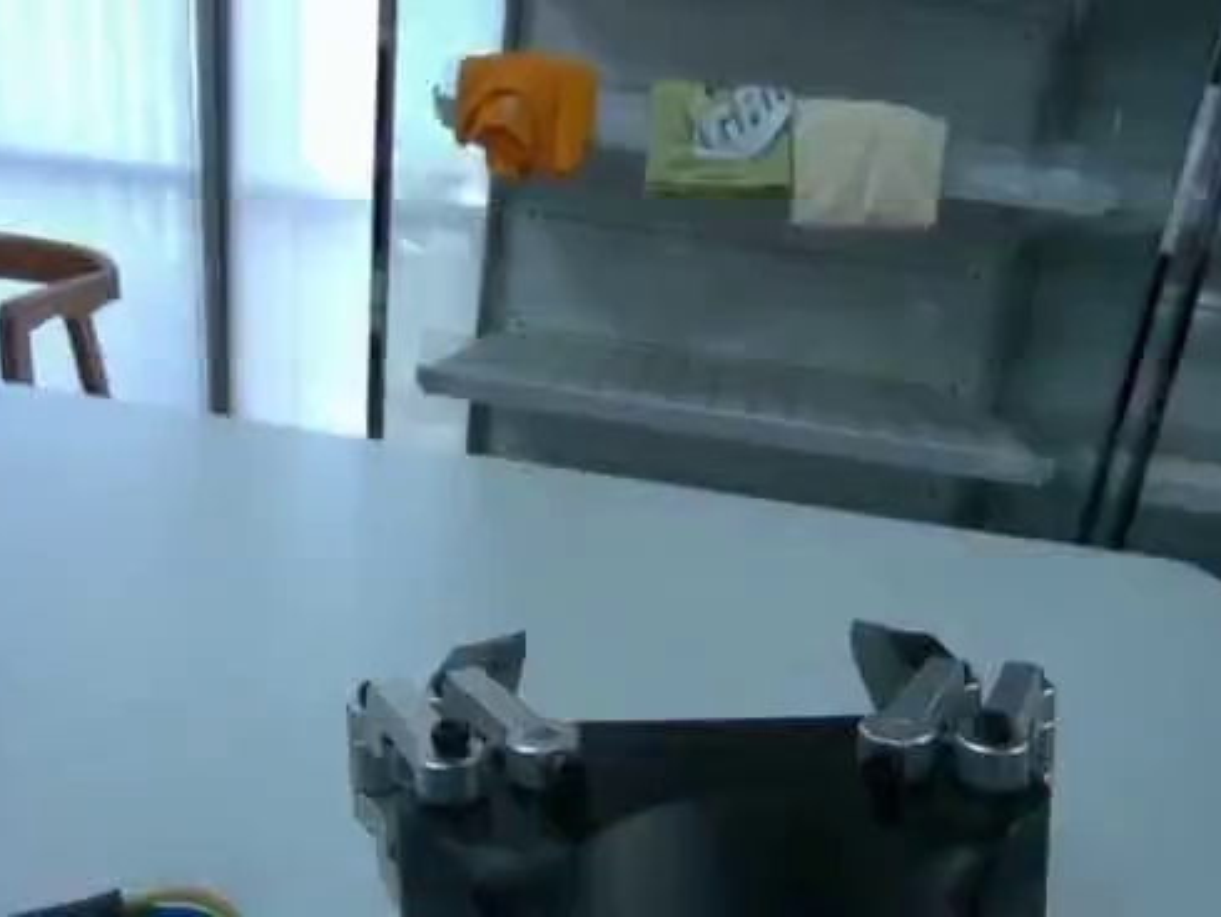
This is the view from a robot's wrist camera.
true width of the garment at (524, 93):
18.4 cm
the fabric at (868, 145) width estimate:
18.9 cm
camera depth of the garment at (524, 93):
106.4 cm
